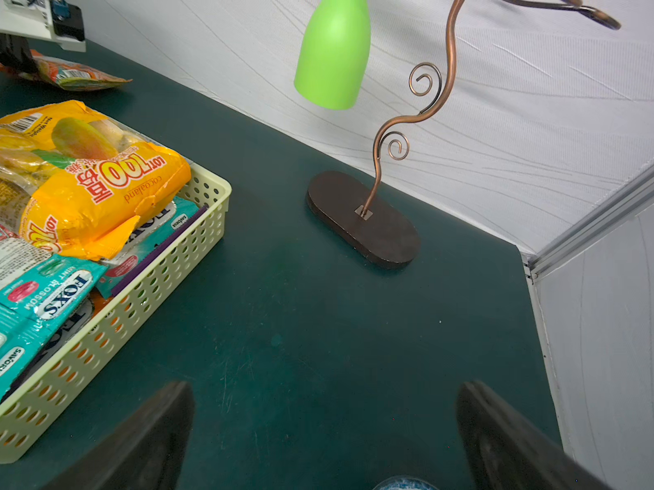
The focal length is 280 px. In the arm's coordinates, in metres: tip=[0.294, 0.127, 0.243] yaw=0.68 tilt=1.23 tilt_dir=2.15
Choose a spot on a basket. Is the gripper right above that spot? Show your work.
Basket: at (5, 435)
Going straight down, the gripper lands at: (253, 470)
Gap right in the picture ≈ -0.182 m
Gap up in the picture ≈ 0.009 m
Picture right, in the arm's axes = (cos(yaw), sin(yaw)) = (cos(0.68), sin(0.68)) = (0.778, 0.629)
Picture up, in the arm's axes = (-sin(yaw), cos(yaw)) = (-0.629, 0.778)
Move = gap right × picture right + gap up × picture up = -0.182 × (0.778, 0.629) + 0.009 × (-0.629, 0.778) = (-0.147, -0.107) m
New position = tip + move = (0.294, 0.127) + (-0.147, -0.107) = (0.147, 0.020) m
Length of the move = √((-0.147)² + (-0.107)²) = 0.182 m
Lined up (within 0.02 m)? 0.182 ≥ 0.02, so no
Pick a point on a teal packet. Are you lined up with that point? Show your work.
Teal packet: at (156, 230)
Going straight down, the gripper lands at: (253, 470)
Gap right in the picture ≈ -0.151 m
Gap up in the picture ≈ 0.195 m
Picture right, in the arm's axes = (cos(yaw), sin(yaw)) = (cos(0.68), sin(0.68)) = (0.778, 0.629)
Picture up, in the arm's axes = (-sin(yaw), cos(yaw)) = (-0.629, 0.778)
Move = gap right × picture right + gap up × picture up = -0.151 × (0.778, 0.629) + 0.195 × (-0.629, 0.778) = (-0.240, 0.057) m
New position = tip + move = (0.294, 0.127) + (-0.240, 0.057) = (0.054, 0.184) m
Length of the move = √((-0.240)² + 0.057²) = 0.247 m
Lined up (within 0.02 m)? 0.247 ≥ 0.02, so no
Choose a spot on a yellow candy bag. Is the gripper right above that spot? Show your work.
Yellow candy bag: at (71, 178)
Going straight down, the gripper lands at: (253, 470)
Gap right in the picture ≈ -0.202 m
Gap up in the picture ≈ 0.171 m
Picture right, in the arm's axes = (cos(yaw), sin(yaw)) = (cos(0.68), sin(0.68)) = (0.778, 0.629)
Picture up, in the arm's axes = (-sin(yaw), cos(yaw)) = (-0.629, 0.778)
Move = gap right × picture right + gap up × picture up = -0.202 × (0.778, 0.629) + 0.171 × (-0.629, 0.778) = (-0.265, 0.006) m
New position = tip + move = (0.294, 0.127) + (-0.265, 0.006) = (0.029, 0.133) m
Length of the move = √((-0.265)² + 0.006²) = 0.265 m
Lined up (within 0.02 m)? 0.265 ≥ 0.02, so no
